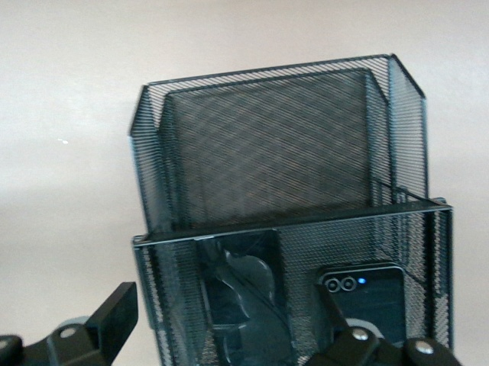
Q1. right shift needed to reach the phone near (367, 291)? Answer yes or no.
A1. Yes.

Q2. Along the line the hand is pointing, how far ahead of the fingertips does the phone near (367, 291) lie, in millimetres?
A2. 78 mm.

